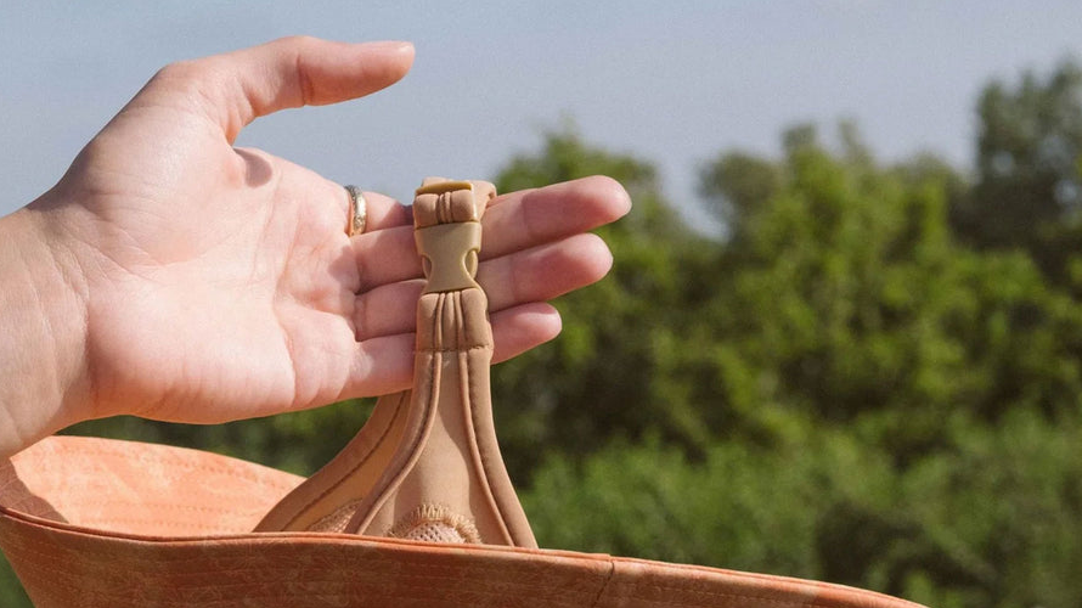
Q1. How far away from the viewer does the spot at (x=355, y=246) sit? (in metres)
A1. 0.845 metres

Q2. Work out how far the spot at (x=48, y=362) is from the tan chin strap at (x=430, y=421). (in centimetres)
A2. 13.0 centimetres

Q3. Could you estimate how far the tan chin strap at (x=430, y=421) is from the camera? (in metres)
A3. 0.748 metres

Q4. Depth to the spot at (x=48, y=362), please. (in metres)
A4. 0.754 metres

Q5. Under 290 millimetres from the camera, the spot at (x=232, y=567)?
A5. No

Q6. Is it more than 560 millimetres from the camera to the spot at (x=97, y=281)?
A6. Yes

